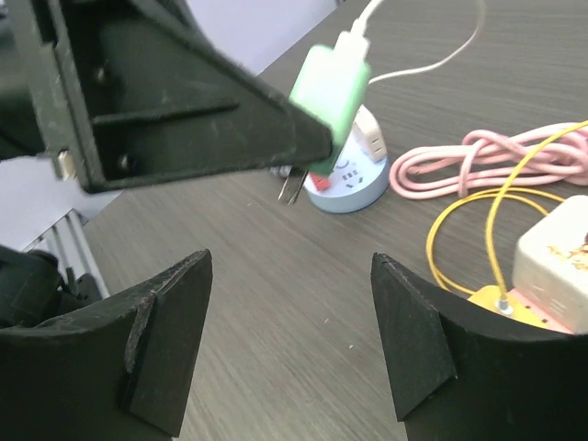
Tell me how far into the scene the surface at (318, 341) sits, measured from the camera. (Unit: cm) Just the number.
32.5
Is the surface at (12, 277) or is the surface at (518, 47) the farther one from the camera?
surface at (518, 47)
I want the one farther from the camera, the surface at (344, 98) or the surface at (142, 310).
surface at (344, 98)
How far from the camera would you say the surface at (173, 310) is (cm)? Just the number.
10.7
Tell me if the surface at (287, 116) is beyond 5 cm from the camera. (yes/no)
yes
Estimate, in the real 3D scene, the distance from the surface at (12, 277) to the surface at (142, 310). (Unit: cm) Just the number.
35.8
